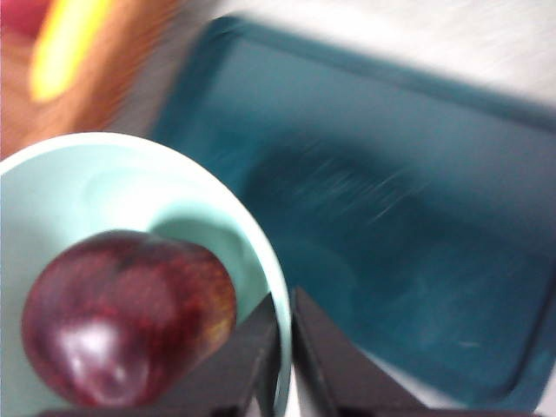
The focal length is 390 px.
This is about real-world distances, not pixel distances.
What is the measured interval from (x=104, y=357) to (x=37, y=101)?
0.869 ft

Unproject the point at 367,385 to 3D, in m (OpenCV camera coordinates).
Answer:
(0.015, 0.032, 0.072)

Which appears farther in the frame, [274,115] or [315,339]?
[274,115]

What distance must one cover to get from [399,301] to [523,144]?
0.108 metres

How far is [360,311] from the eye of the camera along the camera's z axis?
216 mm

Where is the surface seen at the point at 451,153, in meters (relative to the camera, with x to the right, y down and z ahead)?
(0.093, -0.030, 0.220)

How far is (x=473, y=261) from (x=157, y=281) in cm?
16.5

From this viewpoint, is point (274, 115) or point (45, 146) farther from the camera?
point (274, 115)

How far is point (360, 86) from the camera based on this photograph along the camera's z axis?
24.0 centimetres

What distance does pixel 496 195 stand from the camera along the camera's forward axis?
0.690ft

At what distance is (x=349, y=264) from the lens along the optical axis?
0.730ft

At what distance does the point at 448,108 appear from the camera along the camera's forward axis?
0.225m

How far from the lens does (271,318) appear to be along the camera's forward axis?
100mm

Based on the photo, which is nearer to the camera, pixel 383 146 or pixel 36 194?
pixel 36 194

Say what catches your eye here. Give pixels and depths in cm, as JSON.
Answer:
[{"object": "plum", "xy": [128, 316], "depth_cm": 10.7}]

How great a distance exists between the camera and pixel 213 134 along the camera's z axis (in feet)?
0.852

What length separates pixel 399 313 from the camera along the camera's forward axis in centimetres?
21.1
